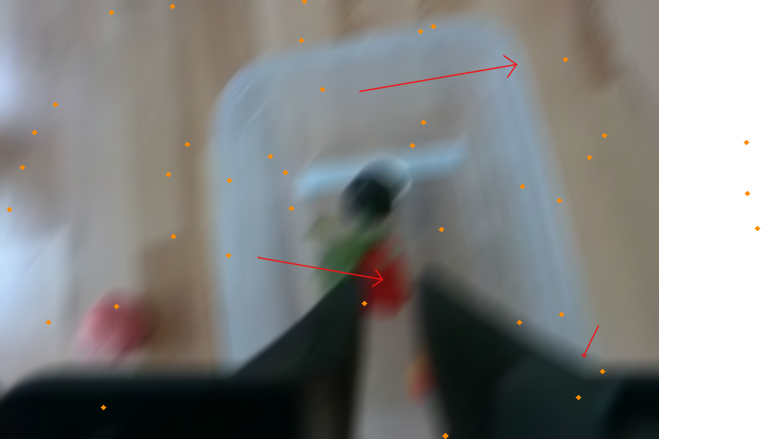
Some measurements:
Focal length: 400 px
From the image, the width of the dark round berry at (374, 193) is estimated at 1.0 in.
